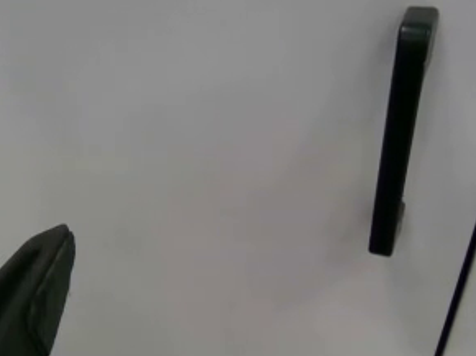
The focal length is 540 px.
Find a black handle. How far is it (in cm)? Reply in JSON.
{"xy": [416, 36], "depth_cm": 17.7}
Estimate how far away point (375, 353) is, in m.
0.310
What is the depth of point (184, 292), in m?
0.342
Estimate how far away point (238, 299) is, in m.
0.326
